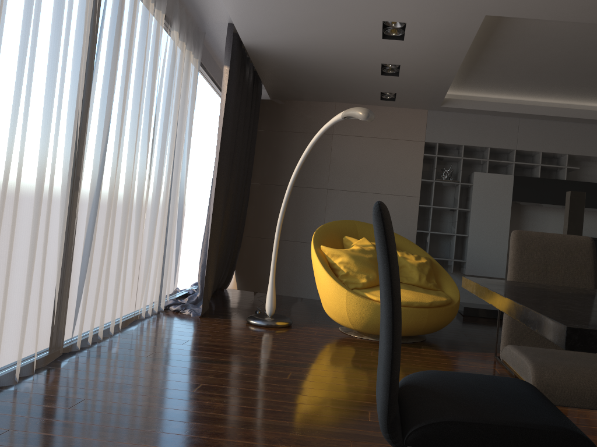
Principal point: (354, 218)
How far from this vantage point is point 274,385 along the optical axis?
9.27 feet

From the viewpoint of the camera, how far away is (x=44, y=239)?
8.49 feet

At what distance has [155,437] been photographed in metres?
2.02

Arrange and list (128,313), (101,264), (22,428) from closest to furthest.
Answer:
(22,428), (101,264), (128,313)

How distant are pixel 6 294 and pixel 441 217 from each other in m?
5.19

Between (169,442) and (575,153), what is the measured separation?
5782 millimetres

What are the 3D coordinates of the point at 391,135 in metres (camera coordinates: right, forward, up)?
(0.46, 6.43, 1.04)

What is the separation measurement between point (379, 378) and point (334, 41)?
3.69 m

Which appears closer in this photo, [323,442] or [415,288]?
[323,442]

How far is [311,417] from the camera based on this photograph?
2407 millimetres

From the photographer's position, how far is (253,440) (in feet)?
6.83

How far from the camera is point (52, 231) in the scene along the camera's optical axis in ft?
8.81

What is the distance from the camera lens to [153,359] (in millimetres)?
3095

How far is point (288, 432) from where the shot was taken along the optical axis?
2205 millimetres

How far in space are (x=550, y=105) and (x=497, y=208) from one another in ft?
4.60

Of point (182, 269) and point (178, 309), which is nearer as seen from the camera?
point (178, 309)

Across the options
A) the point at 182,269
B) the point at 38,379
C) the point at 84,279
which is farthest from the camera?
the point at 182,269

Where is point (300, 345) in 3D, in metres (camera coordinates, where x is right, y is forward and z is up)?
(-0.41, 3.85, -0.95)

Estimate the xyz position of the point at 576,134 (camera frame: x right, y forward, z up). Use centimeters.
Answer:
(274, 633, 104)

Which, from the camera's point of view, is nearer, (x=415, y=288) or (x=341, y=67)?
(x=415, y=288)

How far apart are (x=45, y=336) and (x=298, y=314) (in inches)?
107

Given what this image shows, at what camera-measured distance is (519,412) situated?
123 centimetres

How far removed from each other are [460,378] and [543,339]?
34.2 inches
